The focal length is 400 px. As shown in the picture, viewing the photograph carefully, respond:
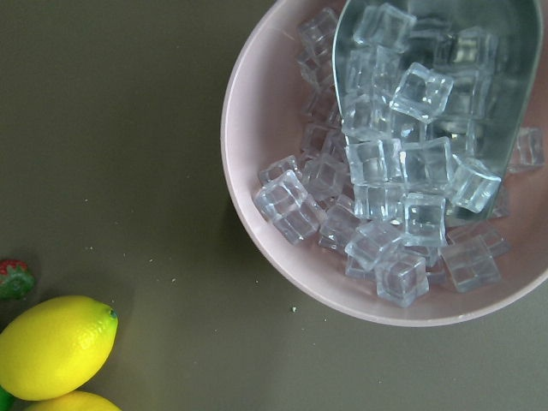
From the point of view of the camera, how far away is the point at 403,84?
0.211m

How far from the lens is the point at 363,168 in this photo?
0.714 feet

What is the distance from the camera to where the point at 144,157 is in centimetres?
32.1

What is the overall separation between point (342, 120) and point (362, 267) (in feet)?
0.284

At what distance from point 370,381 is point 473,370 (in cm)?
7.6

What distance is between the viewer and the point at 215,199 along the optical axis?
314 millimetres

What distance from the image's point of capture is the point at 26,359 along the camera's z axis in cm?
26.1

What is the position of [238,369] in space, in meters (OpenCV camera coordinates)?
(-0.029, 0.130, 0.311)

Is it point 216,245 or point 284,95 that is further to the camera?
point 216,245

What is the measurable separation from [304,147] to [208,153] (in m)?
0.079

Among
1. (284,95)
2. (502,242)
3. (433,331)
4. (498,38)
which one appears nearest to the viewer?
(498,38)

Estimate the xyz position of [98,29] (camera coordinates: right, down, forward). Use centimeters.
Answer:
(-14.6, -14.4, 32.5)

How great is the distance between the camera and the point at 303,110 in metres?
0.283

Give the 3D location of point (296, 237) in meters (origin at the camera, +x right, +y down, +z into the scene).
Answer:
(0.014, 0.021, 0.248)

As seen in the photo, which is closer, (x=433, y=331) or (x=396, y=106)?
(x=396, y=106)

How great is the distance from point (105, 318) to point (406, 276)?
0.212 metres

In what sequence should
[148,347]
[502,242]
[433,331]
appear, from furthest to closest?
[148,347]
[433,331]
[502,242]

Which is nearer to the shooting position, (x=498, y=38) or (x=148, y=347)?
(x=498, y=38)

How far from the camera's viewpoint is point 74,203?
1.072ft

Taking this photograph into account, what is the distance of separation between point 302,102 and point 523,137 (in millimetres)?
142

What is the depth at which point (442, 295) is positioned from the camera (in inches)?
8.79

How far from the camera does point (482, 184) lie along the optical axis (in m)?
0.205

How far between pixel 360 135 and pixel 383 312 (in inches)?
3.80
